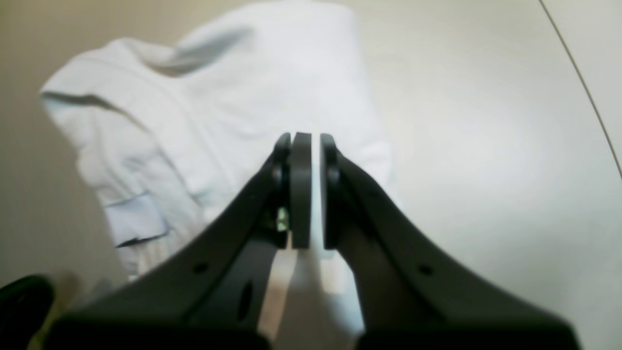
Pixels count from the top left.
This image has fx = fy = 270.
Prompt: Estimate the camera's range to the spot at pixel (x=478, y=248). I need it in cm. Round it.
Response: 17

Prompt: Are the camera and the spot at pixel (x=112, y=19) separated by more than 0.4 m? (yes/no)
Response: no

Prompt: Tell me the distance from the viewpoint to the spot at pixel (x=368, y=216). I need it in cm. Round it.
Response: 7

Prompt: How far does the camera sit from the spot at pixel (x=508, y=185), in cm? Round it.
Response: 17

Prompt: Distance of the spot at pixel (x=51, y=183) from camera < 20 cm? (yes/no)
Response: no

